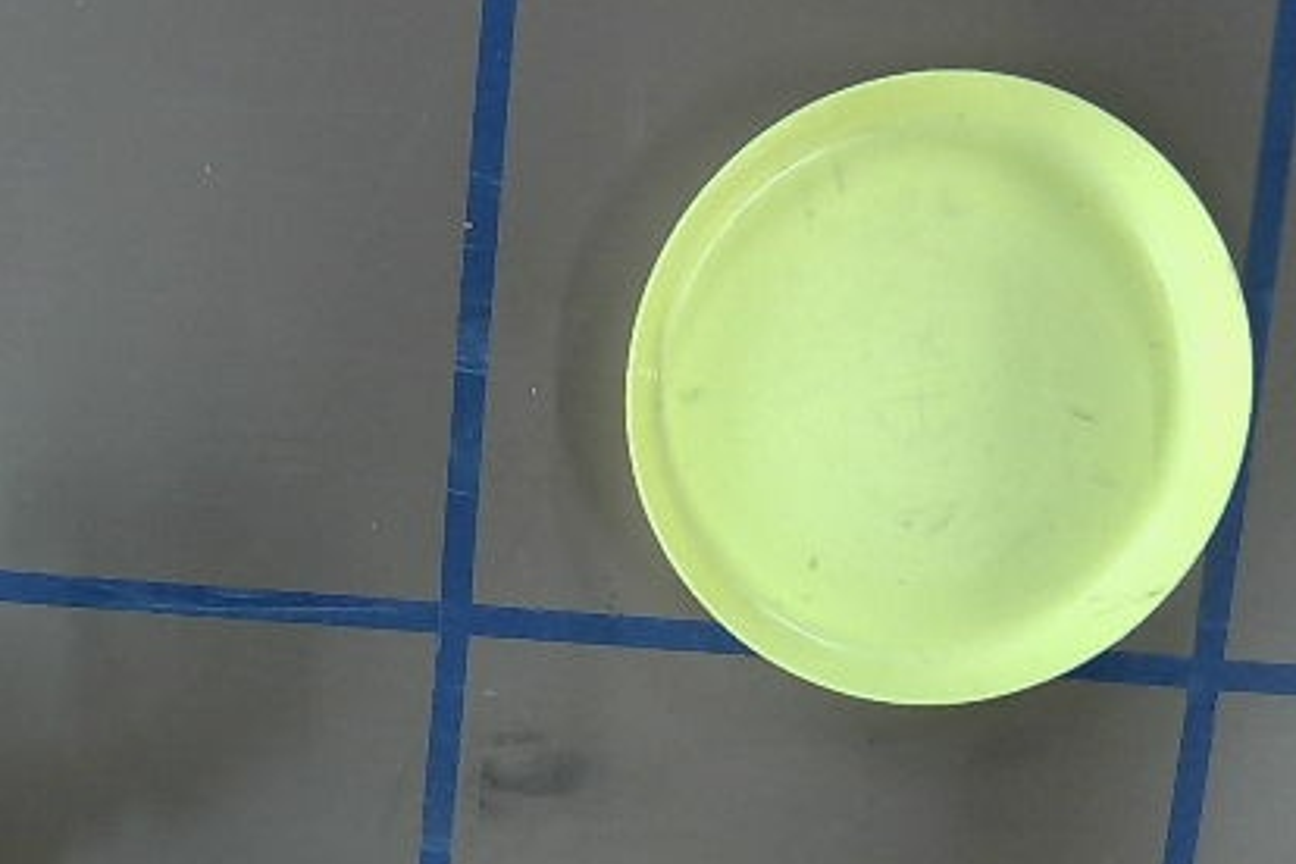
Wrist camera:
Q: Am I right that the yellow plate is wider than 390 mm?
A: No.
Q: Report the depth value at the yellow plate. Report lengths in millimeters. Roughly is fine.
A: 441
